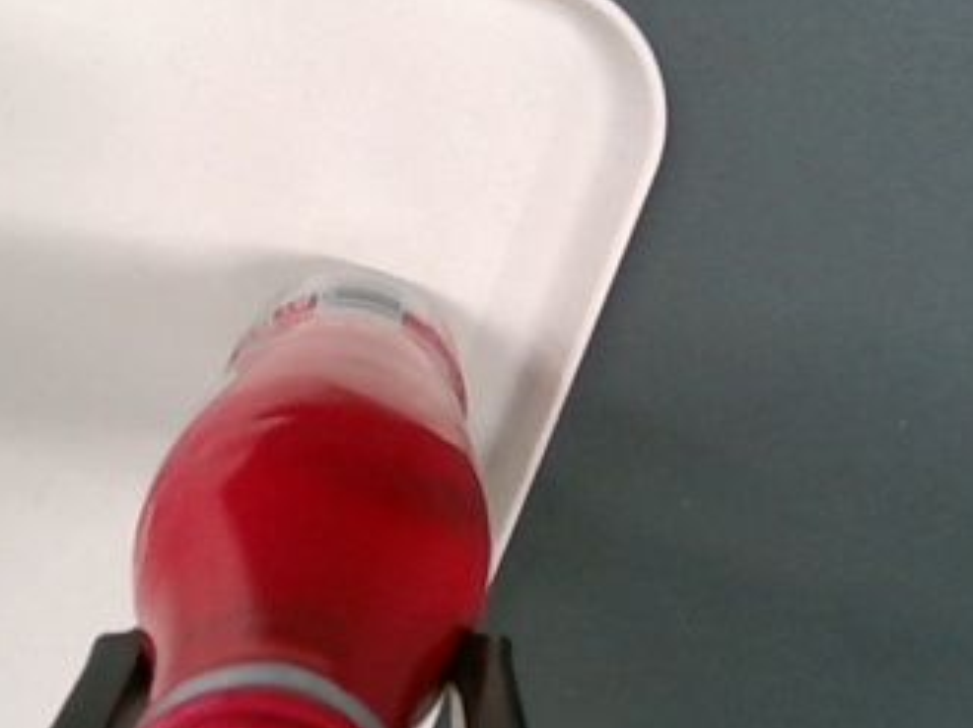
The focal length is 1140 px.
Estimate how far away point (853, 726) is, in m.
0.321
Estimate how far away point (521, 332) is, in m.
0.288
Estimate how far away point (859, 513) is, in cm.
30.3
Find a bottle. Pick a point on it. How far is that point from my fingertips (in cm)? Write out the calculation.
Where the fingertips would meet: at (288, 695), depth ~ 15.5 cm
Bottle: at (317, 525), depth ~ 13.5 cm
Ahead = object depth - fingertip depth = 13.5 - 15.5 = -2.0 cm
Right of the fingertips ~ 0.5 cm
Down from the fingertips ~ -2.7 cm
Distance = sqrt(ahead**2 + right**2 + down**2) = sqrt((-2.0)**2 + 0.5**2 + (-2.7)**2) = 3.4 cm
